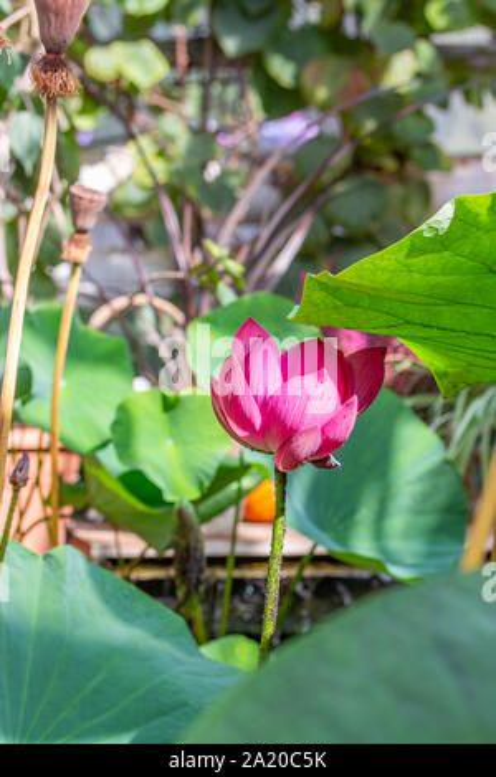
Between the lotus stem near (57, 390) and the pink lotus flower near (295, 395), the one that lies farther from the camera is the lotus stem.
Looking at point (228, 318) and the green stem near (273, 569), the one further back is point (228, 318).
The range from the camera to the pink petal near (237, 400) is 3 feet.
Straight-line distance, point (228, 318) to the pink lotus flower near (295, 395): 3 feet.
